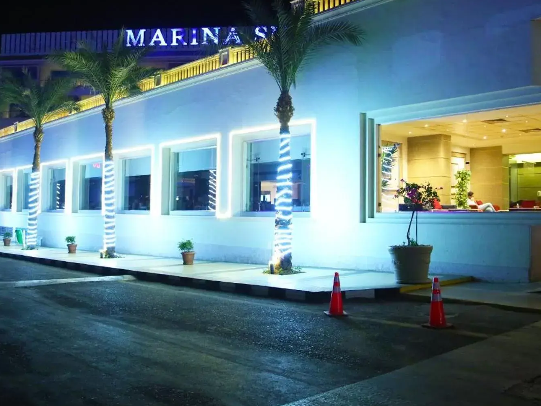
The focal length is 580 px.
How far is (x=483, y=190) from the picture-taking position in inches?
780

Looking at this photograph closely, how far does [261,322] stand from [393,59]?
9.23 meters

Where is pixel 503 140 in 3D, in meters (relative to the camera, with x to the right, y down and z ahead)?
(7.20, -1.94, 18.52)

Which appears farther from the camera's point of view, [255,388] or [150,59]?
[150,59]

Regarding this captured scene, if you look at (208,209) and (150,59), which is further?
(150,59)

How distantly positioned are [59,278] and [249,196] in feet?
23.2

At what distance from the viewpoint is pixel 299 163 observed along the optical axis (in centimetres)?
1870

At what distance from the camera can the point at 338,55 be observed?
17.1 meters

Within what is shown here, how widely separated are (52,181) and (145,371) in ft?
91.8

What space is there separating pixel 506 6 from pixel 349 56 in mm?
4369

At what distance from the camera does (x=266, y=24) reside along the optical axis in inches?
620

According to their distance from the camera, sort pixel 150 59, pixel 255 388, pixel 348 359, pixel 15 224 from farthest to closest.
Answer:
pixel 150 59 → pixel 15 224 → pixel 348 359 → pixel 255 388

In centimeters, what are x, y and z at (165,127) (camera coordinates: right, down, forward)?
(-422, -304, 2294)

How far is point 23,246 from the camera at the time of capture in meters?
28.0

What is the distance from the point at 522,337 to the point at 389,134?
32.2ft

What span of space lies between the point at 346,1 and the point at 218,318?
11.2 meters

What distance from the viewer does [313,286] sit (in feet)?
43.3

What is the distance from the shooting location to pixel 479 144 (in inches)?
767

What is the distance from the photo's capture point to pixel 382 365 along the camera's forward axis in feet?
22.4

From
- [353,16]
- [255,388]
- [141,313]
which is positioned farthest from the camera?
[353,16]

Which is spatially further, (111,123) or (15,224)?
(15,224)

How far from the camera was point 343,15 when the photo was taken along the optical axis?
55.8 feet

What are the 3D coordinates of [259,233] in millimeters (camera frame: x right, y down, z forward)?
(-365, 979, 19062)
